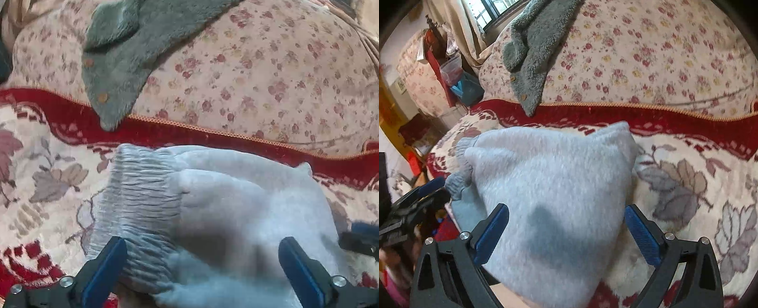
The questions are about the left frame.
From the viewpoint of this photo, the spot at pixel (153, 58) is 47.7 cm away.
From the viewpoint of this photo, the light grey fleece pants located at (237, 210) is 15.7 cm away.
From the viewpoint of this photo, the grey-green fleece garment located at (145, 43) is 44.8 cm away.
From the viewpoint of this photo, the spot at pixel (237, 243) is 14.9 cm away.
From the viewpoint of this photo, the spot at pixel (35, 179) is 32.6 cm away.
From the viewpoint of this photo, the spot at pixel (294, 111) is 52.0 cm away.
